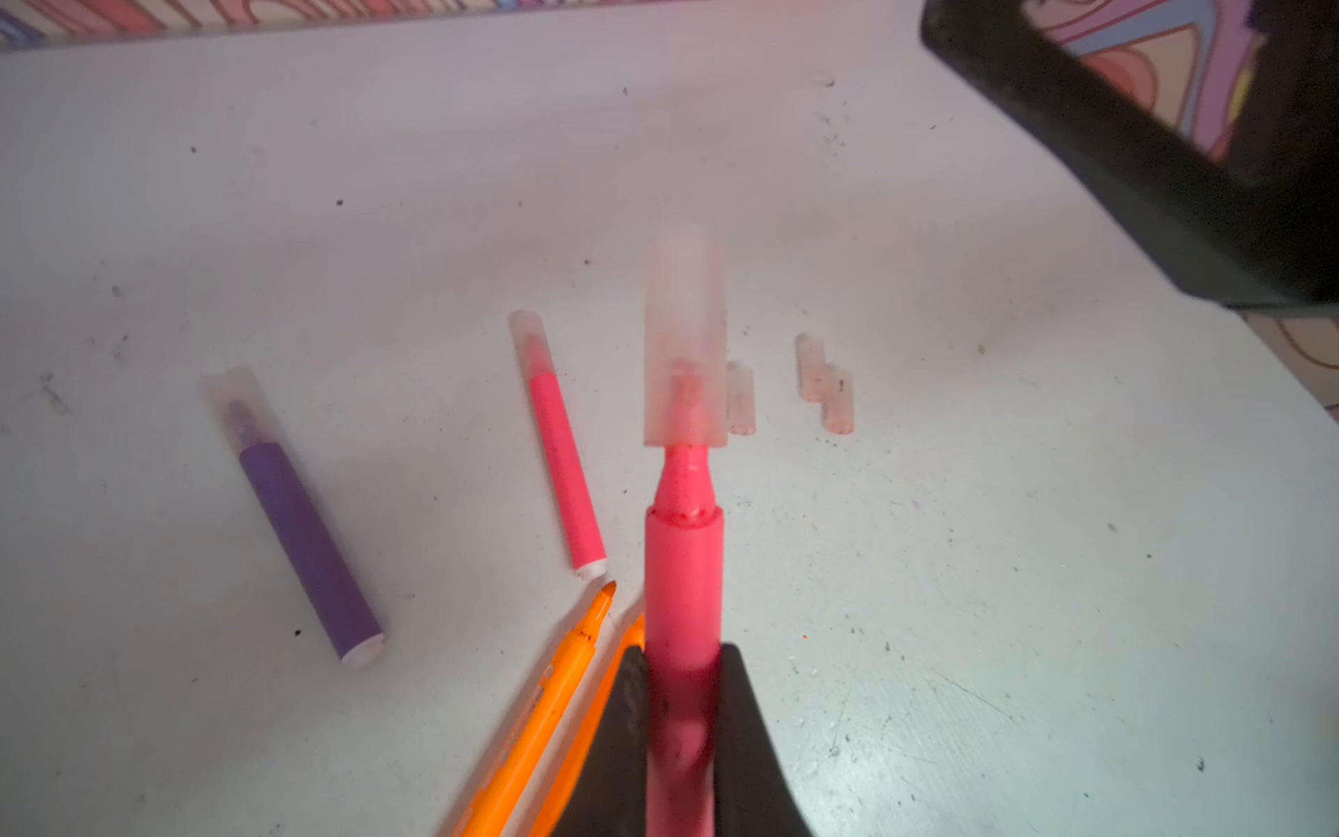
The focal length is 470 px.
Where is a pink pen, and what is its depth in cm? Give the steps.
Pixel: (685, 443)
Edge pixels: (646, 533), (723, 533)
Size in pixels = 723 − 646 = 77 px
Real size ≈ 1.4 cm
Distance from the camera = focal length × real size ÷ size in pixels = 470 × 1.4 ÷ 77 = 8.5 cm
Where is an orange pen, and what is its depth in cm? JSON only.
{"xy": [481, 812], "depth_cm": 17.3}
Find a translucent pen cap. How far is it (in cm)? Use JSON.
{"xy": [234, 399], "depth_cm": 21.4}
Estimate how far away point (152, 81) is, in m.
0.267
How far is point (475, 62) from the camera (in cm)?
33.3
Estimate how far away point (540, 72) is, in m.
0.345
